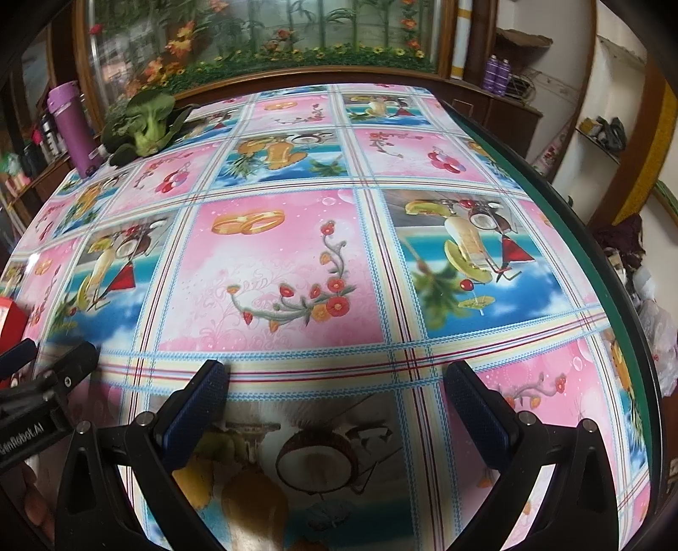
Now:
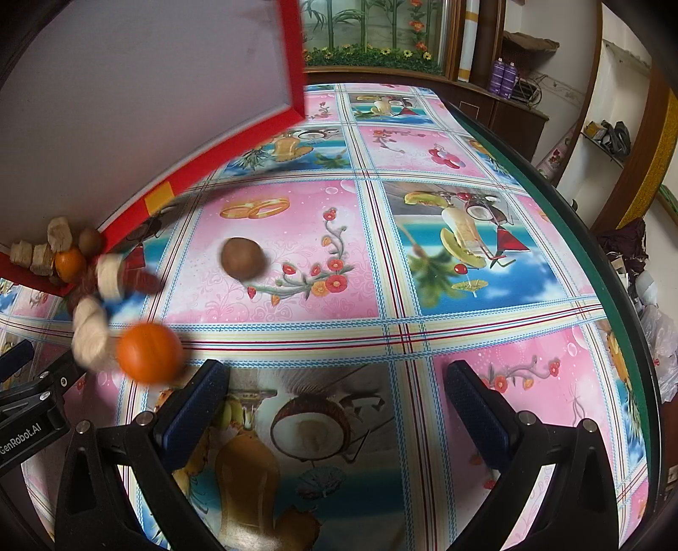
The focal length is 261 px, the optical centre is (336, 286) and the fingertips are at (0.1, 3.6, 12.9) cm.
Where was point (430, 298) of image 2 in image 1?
[436, 318]
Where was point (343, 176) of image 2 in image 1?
[340, 185]
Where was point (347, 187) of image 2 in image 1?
[345, 197]
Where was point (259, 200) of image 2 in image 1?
[252, 213]
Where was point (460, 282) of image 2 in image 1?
[466, 299]
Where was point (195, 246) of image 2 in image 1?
[186, 266]
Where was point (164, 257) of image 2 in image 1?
[155, 277]
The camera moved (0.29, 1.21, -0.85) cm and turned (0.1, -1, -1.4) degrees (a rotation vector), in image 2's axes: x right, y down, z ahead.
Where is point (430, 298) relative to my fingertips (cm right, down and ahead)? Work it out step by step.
In image 1: (436, 318)
Lens distortion: too large to triangulate
Depth ≈ 13.7 cm
Right of the camera ≈ 5.2 cm
Down from the camera ≈ 0.6 cm
Offset = (right, down, depth) - fingertips = (5.2, 0.6, 13.7) - (0.1, 3.6, 12.9) = (5.1, -3.0, 0.8) cm
Between the fingers? no
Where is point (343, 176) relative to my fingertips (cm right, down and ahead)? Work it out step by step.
In image 1: (340, 185)
Lens distortion: too large to triangulate
Depth ≈ 20.8 cm
Right of the camera ≈ 0.6 cm
Down from the camera ≈ -9.3 cm
Offset = (right, down, depth) - fingertips = (0.6, -9.3, 20.8) - (0.1, 3.6, 12.9) = (0.5, -12.9, 7.9) cm
Between the fingers? no
